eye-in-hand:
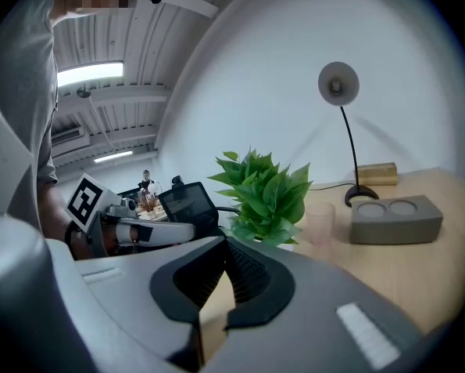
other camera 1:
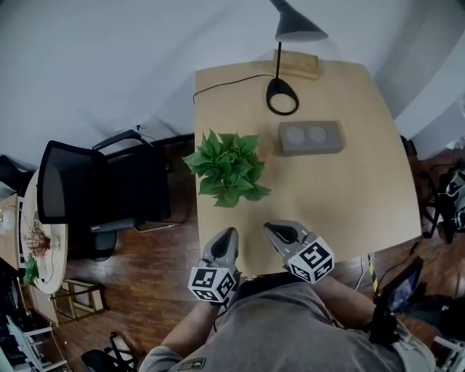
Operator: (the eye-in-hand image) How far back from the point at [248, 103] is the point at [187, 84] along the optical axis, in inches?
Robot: 18.4 in
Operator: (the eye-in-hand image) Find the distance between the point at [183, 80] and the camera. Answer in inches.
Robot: 51.3 in
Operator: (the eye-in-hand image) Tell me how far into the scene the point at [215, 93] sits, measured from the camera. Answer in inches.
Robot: 40.4 in
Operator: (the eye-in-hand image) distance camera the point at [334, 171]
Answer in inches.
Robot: 22.8 in
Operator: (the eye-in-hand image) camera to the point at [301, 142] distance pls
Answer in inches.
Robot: 26.6 in
